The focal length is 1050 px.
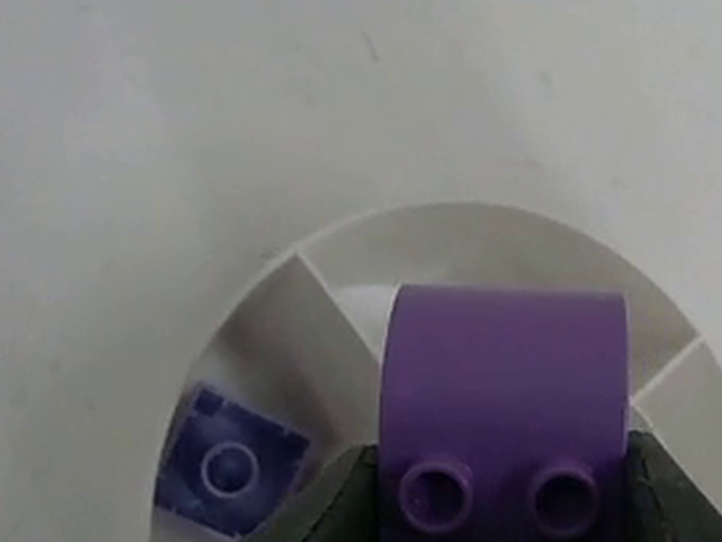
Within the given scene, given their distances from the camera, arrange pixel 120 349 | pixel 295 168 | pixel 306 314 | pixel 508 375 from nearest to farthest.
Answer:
pixel 508 375, pixel 306 314, pixel 120 349, pixel 295 168

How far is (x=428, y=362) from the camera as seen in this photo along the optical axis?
0.13 meters

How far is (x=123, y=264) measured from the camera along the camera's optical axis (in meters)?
0.31

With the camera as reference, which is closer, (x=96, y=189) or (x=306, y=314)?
(x=306, y=314)

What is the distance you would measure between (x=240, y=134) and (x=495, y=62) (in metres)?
0.10

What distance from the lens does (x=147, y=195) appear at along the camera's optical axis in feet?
1.04

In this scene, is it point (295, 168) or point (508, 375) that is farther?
point (295, 168)

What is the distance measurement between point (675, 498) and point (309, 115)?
246 mm

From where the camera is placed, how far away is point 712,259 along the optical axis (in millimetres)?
377

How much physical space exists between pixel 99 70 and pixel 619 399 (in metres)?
0.23

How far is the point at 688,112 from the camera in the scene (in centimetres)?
39.2

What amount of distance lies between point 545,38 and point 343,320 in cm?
19.0

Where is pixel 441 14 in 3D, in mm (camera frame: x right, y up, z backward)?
(29, 88, -367)

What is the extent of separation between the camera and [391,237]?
24.0 centimetres

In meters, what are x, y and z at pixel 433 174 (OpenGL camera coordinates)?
(0.025, 0.032, -0.349)

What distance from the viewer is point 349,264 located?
0.23m

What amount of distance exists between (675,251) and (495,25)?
4.08 inches

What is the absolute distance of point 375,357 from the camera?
23.1cm

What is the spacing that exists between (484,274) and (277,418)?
0.196 ft

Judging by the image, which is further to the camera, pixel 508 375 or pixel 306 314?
pixel 306 314

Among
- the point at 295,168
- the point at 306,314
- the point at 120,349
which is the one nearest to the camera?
the point at 306,314

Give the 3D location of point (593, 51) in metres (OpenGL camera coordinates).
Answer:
(0.086, 0.081, -0.385)

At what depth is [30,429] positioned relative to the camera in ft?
0.95
